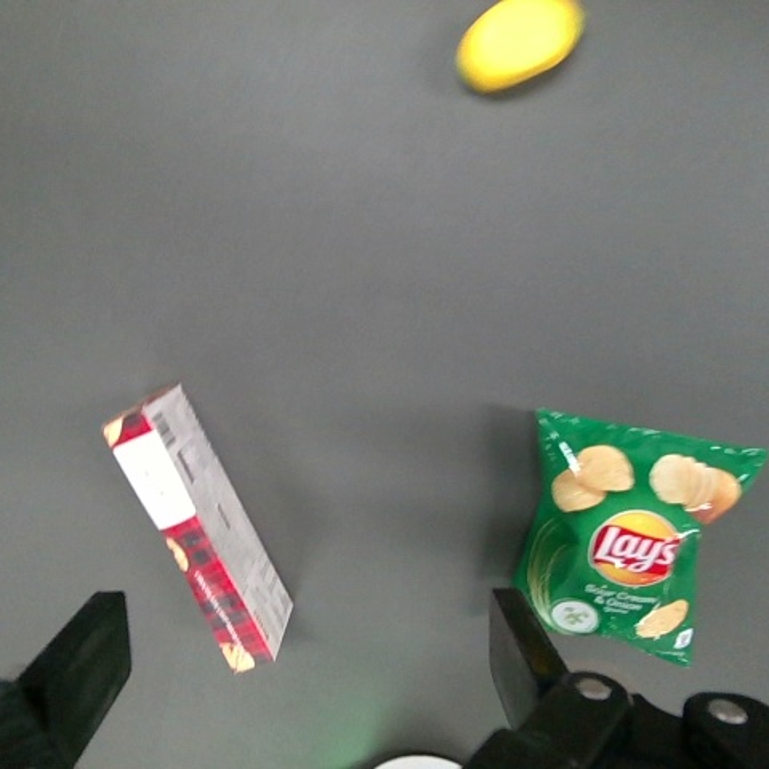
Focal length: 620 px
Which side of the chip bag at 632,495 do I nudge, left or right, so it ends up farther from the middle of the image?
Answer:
Left.
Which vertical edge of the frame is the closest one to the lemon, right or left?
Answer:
Right.
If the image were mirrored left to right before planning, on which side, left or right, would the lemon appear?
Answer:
Left.
